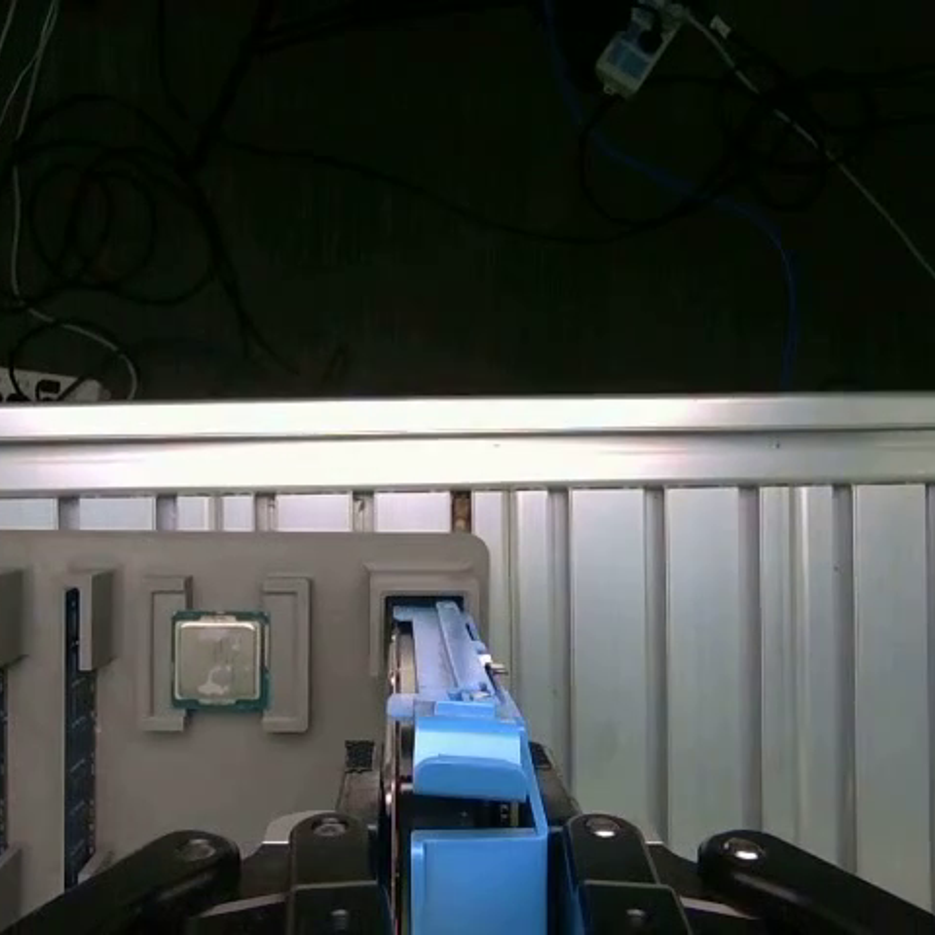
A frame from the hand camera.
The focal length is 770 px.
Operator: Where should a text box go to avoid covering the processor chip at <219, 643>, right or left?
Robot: Right.
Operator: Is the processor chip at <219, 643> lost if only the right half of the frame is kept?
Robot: Yes.
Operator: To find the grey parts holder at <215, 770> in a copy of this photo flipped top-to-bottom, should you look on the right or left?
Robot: Left.
